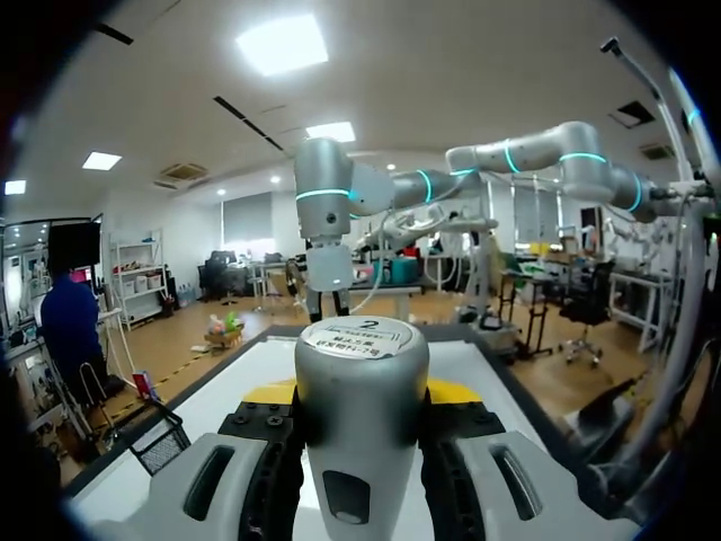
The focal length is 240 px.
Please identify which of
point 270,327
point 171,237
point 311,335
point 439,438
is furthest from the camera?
point 171,237

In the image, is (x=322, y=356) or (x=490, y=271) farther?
(x=490, y=271)

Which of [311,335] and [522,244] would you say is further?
[522,244]

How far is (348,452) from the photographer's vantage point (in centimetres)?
6.9

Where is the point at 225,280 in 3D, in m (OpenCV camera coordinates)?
(-3.198, 0.018, 4.772)

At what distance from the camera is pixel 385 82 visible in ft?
5.677

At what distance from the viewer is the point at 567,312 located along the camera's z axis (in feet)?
5.183

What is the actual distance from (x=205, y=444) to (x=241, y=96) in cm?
268.3

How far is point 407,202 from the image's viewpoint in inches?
22.69

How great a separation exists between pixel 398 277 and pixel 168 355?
8.673ft

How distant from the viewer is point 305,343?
7.9cm

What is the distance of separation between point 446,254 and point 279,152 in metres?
3.537

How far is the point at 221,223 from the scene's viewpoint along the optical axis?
5149 mm

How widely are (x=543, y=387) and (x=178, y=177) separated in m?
5.765

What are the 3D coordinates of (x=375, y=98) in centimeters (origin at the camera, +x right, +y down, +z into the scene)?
(10.0, -194.5, 203.0)

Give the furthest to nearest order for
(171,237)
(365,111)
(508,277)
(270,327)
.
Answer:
(171,237) → (365,111) → (508,277) → (270,327)

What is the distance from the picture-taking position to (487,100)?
183.7 centimetres

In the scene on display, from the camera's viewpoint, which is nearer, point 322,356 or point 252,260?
point 322,356

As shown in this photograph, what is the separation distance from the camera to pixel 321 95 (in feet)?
6.206

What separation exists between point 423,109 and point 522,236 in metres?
3.298

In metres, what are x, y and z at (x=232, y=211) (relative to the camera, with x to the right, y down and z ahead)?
(-3.195, -1.626, 4.904)

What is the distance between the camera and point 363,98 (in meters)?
2.021
